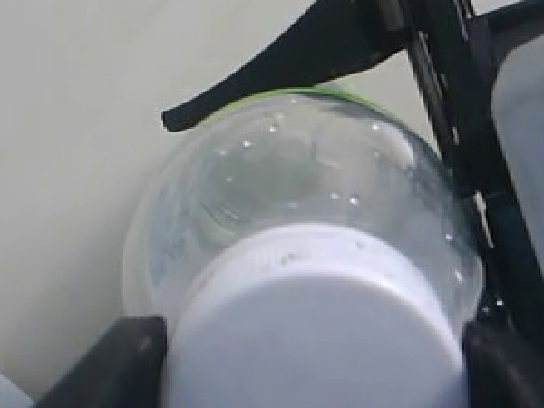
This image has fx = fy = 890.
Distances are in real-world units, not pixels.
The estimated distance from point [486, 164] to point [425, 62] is 3.4 cm.
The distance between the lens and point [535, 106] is 15.6 cm.
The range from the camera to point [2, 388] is 31.5 cm.
